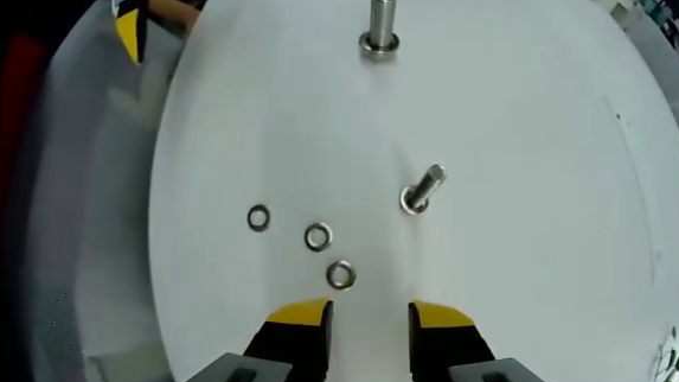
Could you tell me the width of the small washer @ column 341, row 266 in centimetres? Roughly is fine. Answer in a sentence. Edge to edge, the small washer @ column 341, row 266 spans 2 centimeters.
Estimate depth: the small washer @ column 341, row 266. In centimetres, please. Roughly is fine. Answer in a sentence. The range from the camera to the small washer @ column 341, row 266 is 16 centimeters.
